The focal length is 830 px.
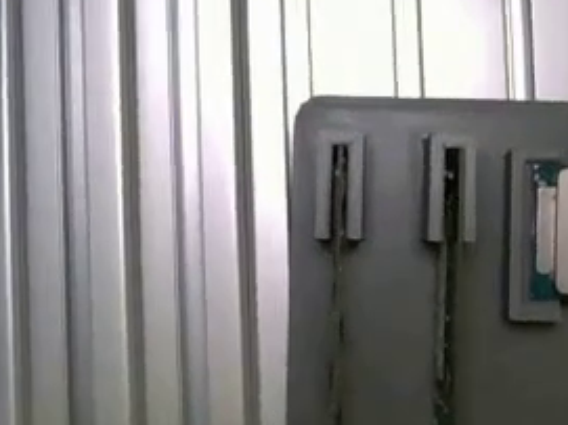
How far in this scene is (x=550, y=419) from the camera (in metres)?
0.275

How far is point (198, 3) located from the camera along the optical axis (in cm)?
30.0

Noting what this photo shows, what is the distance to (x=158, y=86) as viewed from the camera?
0.300m

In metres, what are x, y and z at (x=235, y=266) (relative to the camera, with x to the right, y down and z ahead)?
(-0.016, 0.019, 0.295)

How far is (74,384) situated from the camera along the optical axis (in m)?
0.299

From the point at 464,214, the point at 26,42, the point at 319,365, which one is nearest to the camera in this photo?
the point at 464,214

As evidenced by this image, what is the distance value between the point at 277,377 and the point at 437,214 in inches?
3.26

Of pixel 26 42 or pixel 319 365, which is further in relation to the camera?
pixel 26 42

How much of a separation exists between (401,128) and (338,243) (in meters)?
0.053

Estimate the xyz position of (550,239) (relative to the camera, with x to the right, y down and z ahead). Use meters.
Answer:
(0.087, 0.009, 0.265)

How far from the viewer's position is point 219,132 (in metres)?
0.297

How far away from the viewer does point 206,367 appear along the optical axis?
0.294 meters

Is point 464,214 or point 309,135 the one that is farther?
point 309,135

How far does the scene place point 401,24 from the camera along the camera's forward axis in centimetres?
29.5

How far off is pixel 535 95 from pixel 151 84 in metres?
0.137

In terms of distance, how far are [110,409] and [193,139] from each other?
0.327ft

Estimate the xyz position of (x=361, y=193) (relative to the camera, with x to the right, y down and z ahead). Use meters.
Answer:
(0.027, -0.006, 0.284)

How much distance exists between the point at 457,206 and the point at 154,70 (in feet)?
0.393

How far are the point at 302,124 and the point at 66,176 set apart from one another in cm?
8.7

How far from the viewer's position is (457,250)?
253 millimetres

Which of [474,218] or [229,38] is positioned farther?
[229,38]

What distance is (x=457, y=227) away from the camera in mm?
261

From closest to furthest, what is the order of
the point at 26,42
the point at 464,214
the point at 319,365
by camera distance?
the point at 464,214 < the point at 319,365 < the point at 26,42
